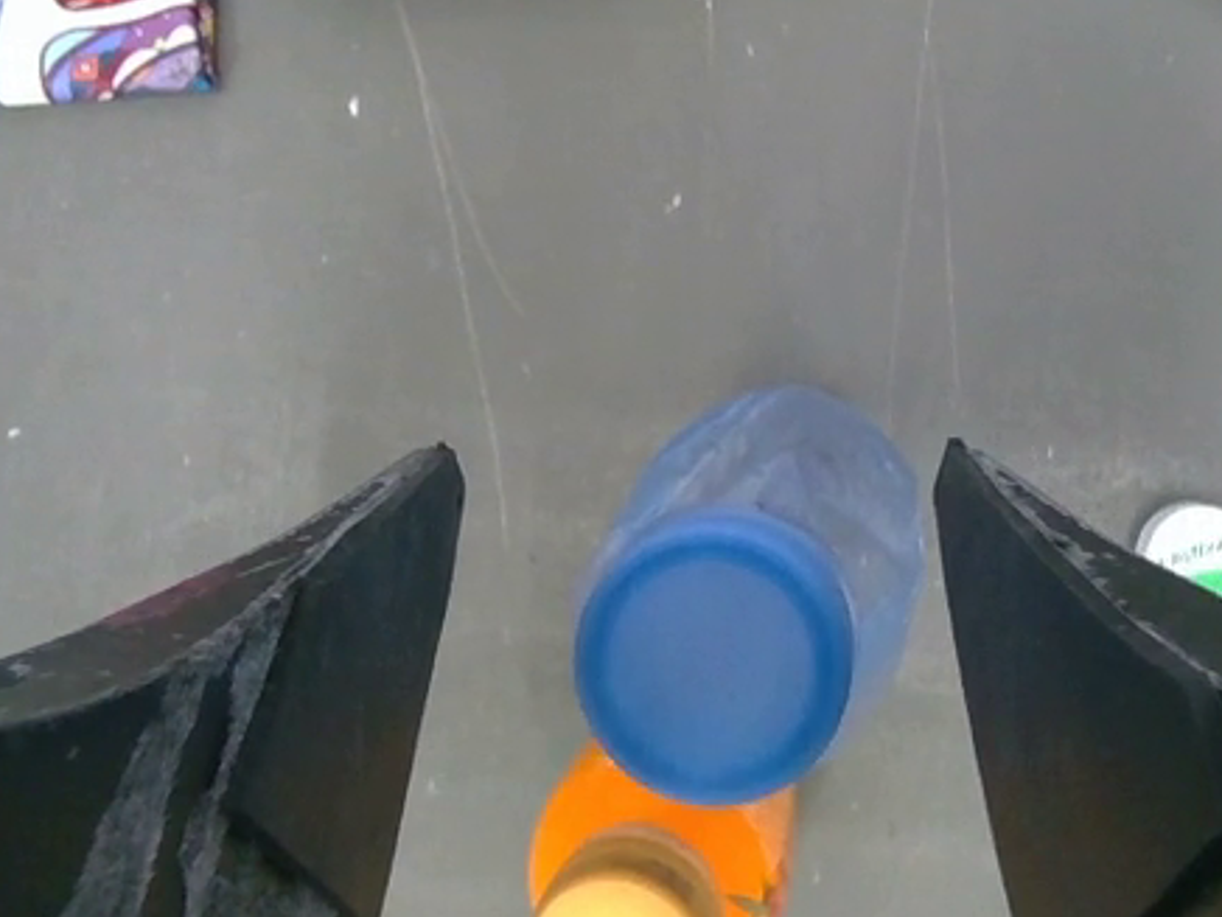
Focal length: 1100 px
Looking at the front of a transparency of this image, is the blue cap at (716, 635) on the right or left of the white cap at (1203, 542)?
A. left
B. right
A. left
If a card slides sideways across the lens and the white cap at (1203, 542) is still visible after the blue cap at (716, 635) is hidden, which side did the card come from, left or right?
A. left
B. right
A. left
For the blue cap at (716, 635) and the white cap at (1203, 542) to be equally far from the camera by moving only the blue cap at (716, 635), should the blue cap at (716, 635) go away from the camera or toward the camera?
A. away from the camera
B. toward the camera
A. away from the camera
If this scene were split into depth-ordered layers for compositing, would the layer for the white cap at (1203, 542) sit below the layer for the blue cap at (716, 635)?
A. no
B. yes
B. yes
